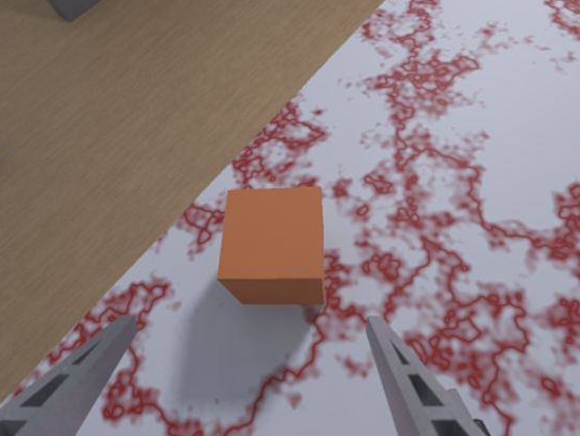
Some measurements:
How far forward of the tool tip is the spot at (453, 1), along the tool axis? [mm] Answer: 178 mm
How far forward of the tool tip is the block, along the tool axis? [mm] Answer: 30 mm
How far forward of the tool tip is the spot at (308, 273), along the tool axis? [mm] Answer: 21 mm
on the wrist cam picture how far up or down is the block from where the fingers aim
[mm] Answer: up 12 mm
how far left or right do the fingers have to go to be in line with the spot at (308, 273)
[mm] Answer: right 18 mm
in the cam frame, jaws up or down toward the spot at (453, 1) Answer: up
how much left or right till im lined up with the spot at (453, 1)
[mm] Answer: right 119 mm
